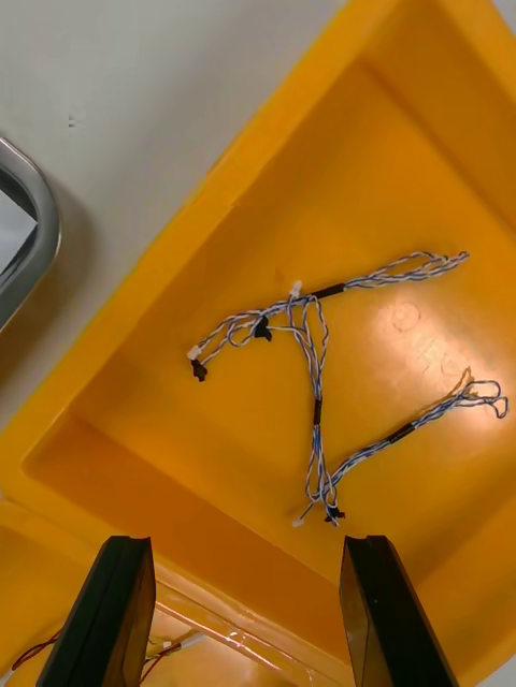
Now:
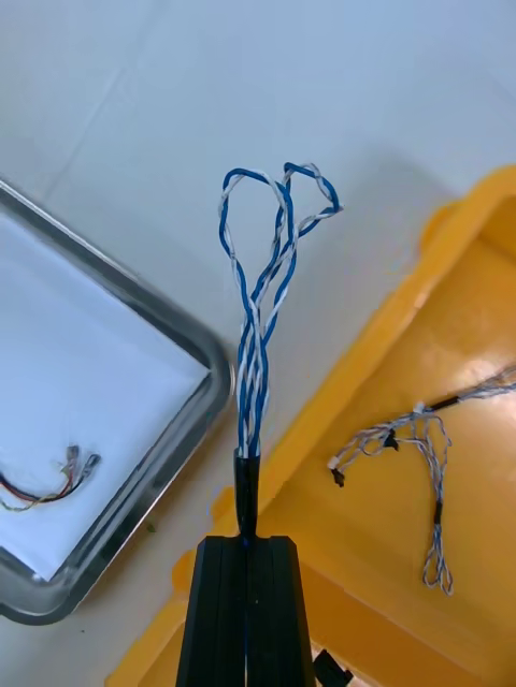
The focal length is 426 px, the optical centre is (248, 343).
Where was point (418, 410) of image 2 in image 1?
[294, 292]
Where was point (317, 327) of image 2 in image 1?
[180, 183]
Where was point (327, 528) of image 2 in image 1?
[187, 430]
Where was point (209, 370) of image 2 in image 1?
[35, 223]
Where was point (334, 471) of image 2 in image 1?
[195, 363]
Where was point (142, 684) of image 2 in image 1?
out of view
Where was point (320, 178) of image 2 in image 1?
out of view
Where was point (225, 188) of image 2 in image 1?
out of view
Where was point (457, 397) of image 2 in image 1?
[343, 284]
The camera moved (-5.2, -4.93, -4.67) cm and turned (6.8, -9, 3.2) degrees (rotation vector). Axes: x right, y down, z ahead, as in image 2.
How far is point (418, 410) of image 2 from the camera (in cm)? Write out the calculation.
Same point in image 1: (294, 292)
Lens distortion: small
Without the rotation = (294, 292) rotated by (-6.8, 9, -3.2) degrees = (361, 338)
Shift in y = 338 - 410 = -72 px
Pixels from centre = 338 - 343 = -5 px
Depth = (focal length * move down - pixels from centre * move ahead) / shift = (426 * (-4.93) - (-5) * (-4.67)) / (-72) = (-2100.18 - 23.35) / (-72) = -2123.53 / (-72) = 29.5 cm
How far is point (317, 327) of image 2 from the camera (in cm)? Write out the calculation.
Same point in image 1: (180, 183)
Lens distortion: small
Without the rotation = (180, 183) rotated by (-6.8, 9, -3.2) degrees = (242, 242)
Shift in y = 242 - 327 = -85 px
Pixels from centre = 242 - 343 = -101 px
Depth = (focal length * move down - pixels from centre * move ahead) / shift = (426 * (-4.93) - (-101) * (-4.67)) / (-85) = (-2100.18 - 471.67) / (-85) = -2571.85 / (-85) = 30.3 cm
